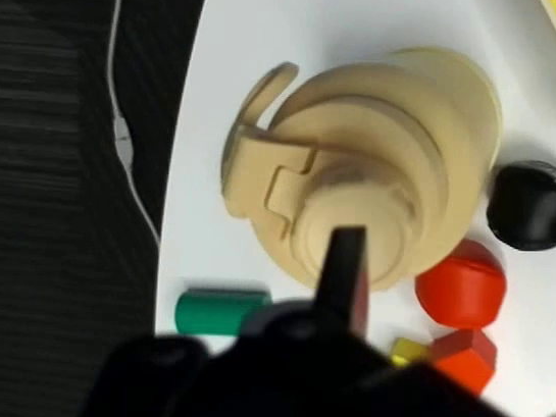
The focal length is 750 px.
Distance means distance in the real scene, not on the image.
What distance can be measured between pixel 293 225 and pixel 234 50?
28.4 centimetres

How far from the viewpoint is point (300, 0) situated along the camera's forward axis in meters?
0.481

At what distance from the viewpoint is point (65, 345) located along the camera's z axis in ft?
5.242

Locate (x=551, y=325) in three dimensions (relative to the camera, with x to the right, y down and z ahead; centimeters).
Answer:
(18.3, 8.0, 48.4)

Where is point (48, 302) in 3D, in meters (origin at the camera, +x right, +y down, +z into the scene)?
(-0.433, 0.179, 1.584)

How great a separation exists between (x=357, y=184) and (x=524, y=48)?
0.879 ft

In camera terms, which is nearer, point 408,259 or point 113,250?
point 408,259

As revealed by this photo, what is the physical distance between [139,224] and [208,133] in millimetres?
985

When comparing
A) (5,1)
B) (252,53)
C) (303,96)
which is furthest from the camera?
(5,1)

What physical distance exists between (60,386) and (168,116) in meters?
0.608

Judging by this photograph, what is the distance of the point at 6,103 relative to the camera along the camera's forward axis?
58.94 inches

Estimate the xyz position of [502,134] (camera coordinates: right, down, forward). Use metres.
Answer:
(0.143, -0.048, 0.463)

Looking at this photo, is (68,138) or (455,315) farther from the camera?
(68,138)

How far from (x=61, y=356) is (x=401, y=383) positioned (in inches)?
62.81

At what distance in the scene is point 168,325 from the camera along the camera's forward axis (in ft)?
1.871

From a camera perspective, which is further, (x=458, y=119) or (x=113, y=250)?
(x=113, y=250)

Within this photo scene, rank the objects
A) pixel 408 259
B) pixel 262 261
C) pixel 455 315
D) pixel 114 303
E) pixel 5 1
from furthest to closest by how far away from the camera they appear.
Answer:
pixel 114 303 → pixel 5 1 → pixel 262 261 → pixel 455 315 → pixel 408 259

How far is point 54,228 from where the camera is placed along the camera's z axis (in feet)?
5.045

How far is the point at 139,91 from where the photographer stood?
1.414 m

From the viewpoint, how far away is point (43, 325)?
160.2cm

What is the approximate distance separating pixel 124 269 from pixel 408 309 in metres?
1.071

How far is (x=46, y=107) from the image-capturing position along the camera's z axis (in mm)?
1476

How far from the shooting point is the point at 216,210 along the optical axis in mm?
537
